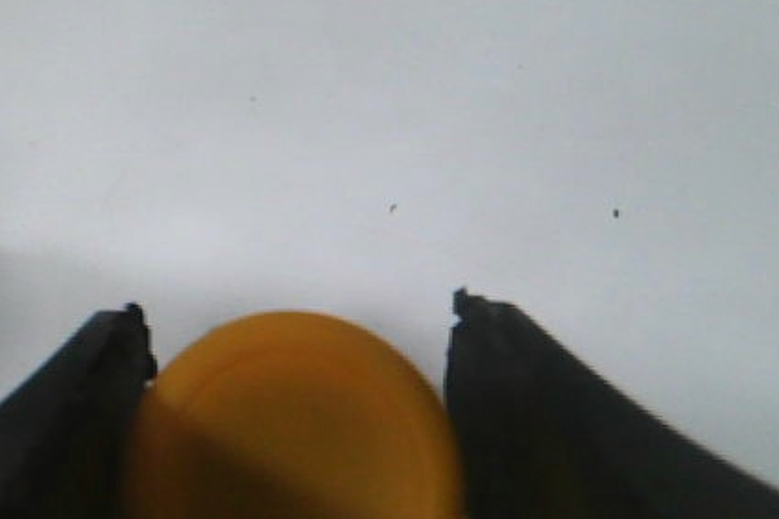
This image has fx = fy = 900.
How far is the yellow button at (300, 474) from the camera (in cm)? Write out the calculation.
True size ~ 3.7 cm
Endpoints: (125, 487), (459, 463)
Size in the image = sqrt((459 - 125)**2 + (487 - 463)**2) = 335 px
Distance from the camera = focal length * true size / size in the image = 900 * 3.7 / 335 = 9.9 cm
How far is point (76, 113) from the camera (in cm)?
19.7
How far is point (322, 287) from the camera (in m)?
0.182
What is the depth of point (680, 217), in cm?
18.2
